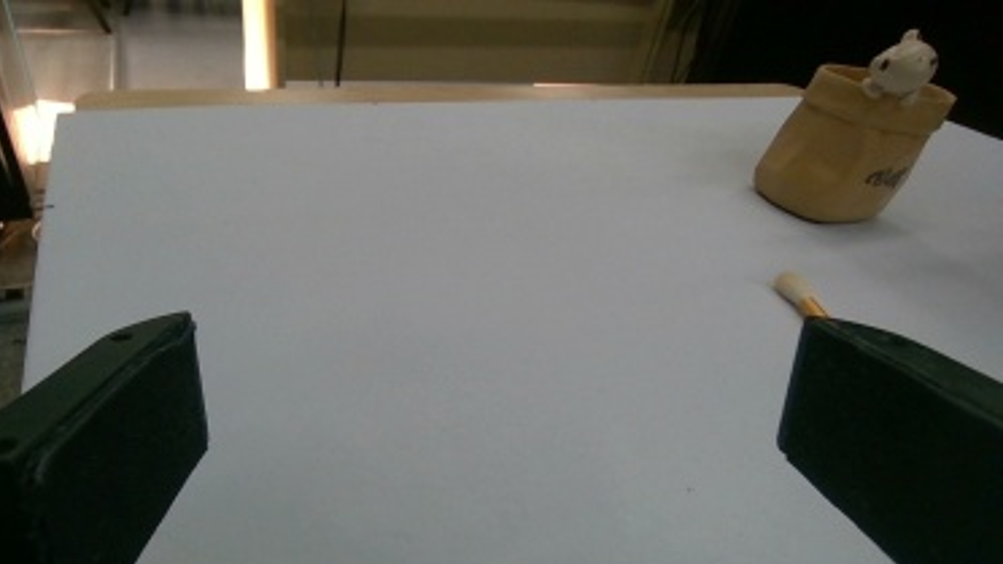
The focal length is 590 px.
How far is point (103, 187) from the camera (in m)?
0.290
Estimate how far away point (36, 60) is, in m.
2.417
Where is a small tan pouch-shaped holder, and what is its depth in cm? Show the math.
Position in the image: (834, 168)
Endpoints: (799, 108), (904, 174)
Size in the image = √((904 - 799)² + (174 - 108)²) = 124 px
Actual size ≈ 7.2 cm
Distance = focal length × actual size / size in the image = 590 × 7.2 / 124 = 34.3 cm
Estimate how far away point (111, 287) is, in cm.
23.0
